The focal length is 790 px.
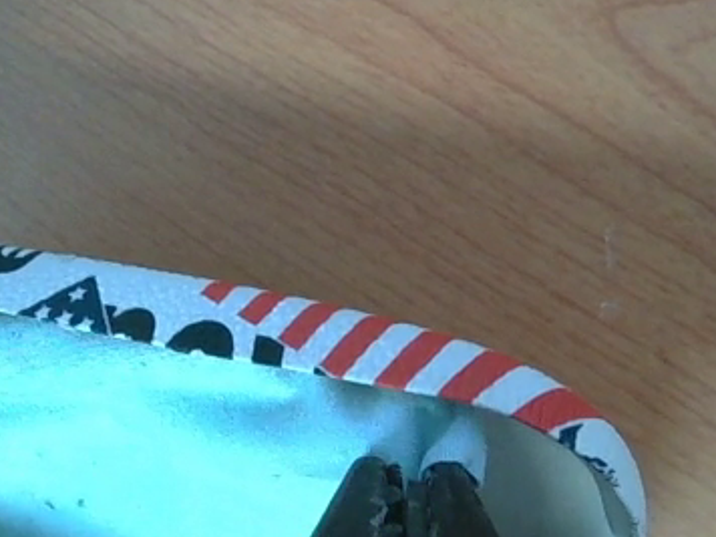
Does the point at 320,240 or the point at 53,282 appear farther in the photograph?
the point at 320,240

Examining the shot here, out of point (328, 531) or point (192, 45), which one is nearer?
point (328, 531)

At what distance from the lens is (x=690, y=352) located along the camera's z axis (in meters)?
0.12

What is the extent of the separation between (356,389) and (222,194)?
0.06m

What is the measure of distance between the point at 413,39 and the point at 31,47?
92 millimetres

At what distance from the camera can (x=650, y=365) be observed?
127mm

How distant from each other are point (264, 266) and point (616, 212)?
6.7cm

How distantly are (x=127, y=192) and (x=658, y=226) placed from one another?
10.7 cm

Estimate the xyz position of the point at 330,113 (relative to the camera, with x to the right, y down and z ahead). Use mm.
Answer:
(-5, -29, 148)

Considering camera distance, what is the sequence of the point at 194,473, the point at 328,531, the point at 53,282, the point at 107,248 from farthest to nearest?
1. the point at 107,248
2. the point at 194,473
3. the point at 53,282
4. the point at 328,531

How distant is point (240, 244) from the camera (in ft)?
0.52

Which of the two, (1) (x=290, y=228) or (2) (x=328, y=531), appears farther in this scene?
(1) (x=290, y=228)

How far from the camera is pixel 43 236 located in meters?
0.18

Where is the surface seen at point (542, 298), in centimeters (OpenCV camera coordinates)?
(3.1, 0.5, 13.4)

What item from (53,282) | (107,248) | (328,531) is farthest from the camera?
(107,248)

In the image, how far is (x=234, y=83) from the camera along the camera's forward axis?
0.16 metres

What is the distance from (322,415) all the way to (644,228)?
5.9cm

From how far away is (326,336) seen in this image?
101 millimetres

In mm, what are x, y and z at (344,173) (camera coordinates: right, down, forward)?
(-2, -18, 147)

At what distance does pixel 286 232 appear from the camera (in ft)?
0.50

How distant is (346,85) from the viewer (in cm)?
14.6

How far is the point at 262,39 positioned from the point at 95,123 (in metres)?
0.04

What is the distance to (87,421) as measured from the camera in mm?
147
